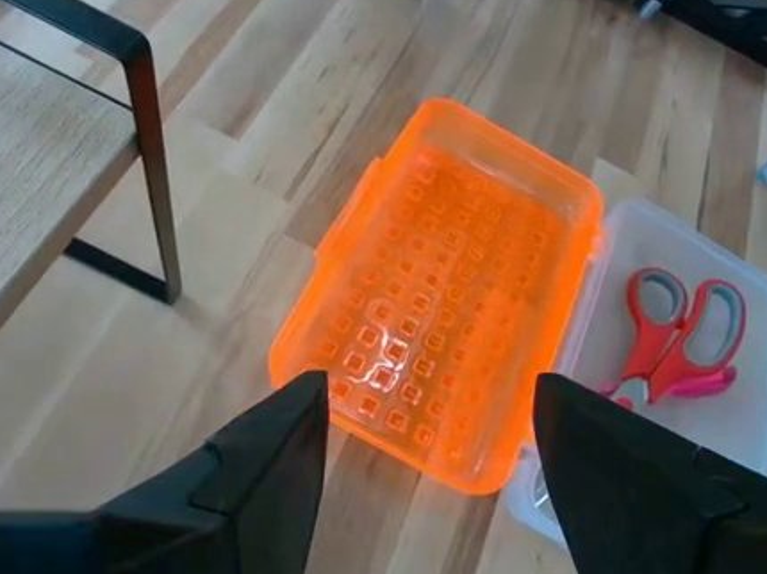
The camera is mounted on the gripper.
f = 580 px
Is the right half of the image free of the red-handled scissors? no
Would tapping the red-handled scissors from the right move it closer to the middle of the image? yes
